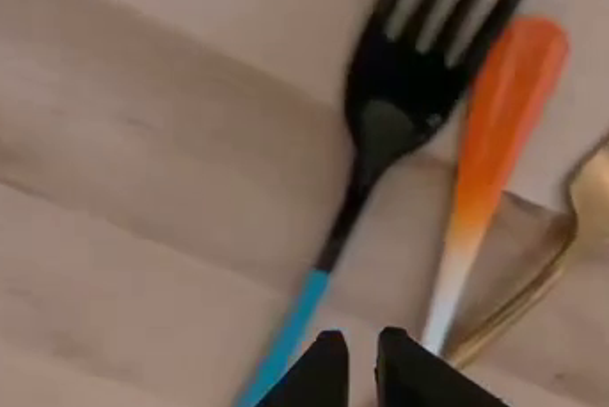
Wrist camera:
Q: Which side of the blue-handled fork at (363, 160) is the inner side, facing the orange-handled utensil at (490, 116), in the image, right or left?
A: right
Q: If the image's left-right axis were reversed, which side of the orange-handled utensil at (490, 116) would the blue-handled fork at (363, 160) be on: left or right?
A: right
